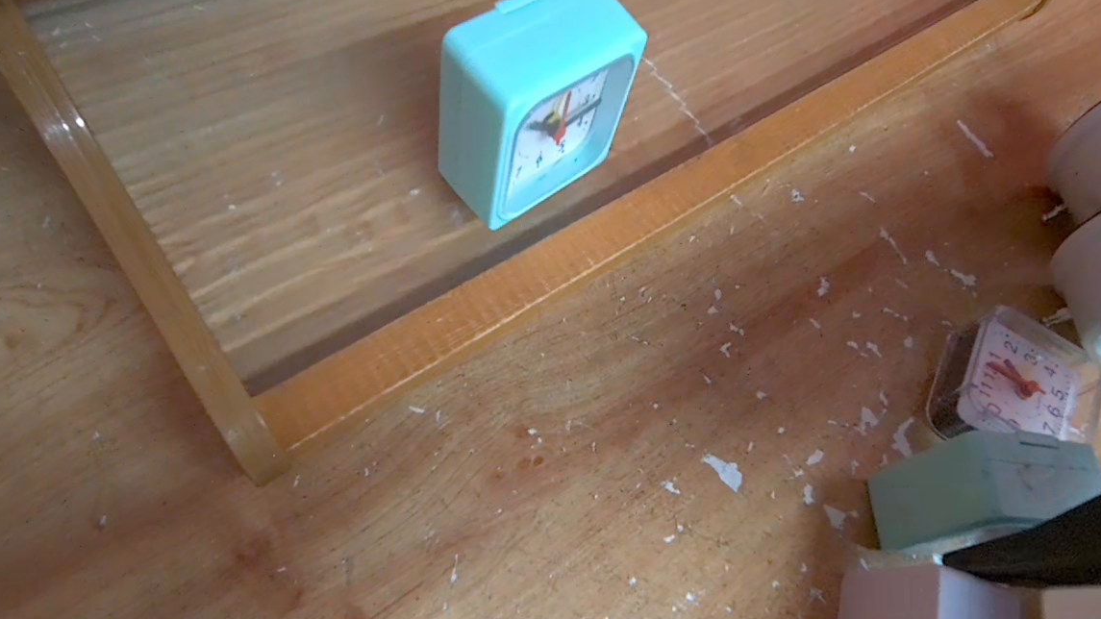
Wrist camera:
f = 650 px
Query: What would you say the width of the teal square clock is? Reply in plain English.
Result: About 7.3 cm.
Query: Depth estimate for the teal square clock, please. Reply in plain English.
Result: About 18.9 cm from the camera.
